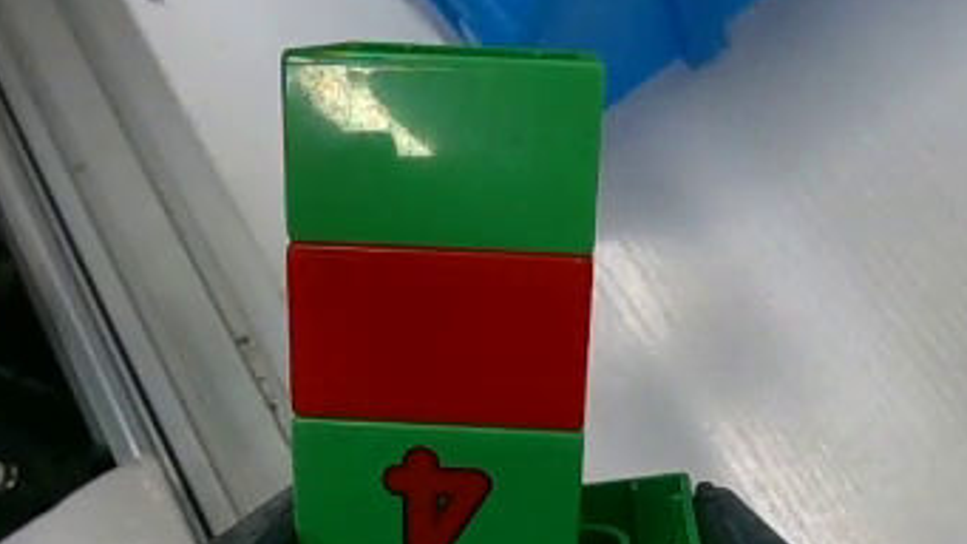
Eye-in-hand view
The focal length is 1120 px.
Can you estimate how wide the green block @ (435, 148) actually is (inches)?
0.7 in.
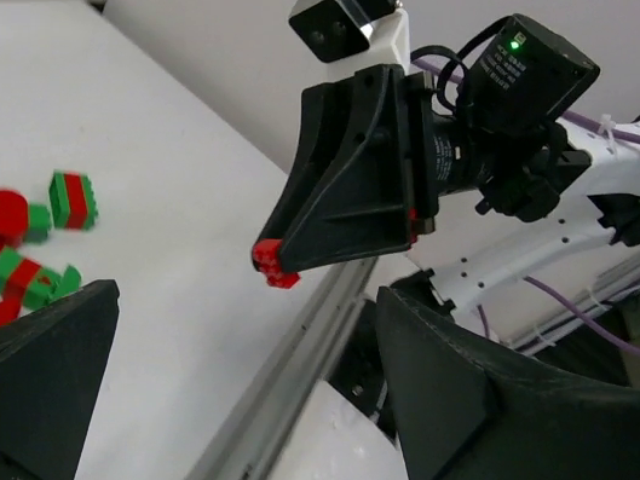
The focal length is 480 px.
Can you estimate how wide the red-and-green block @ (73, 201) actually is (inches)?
1.9 in.
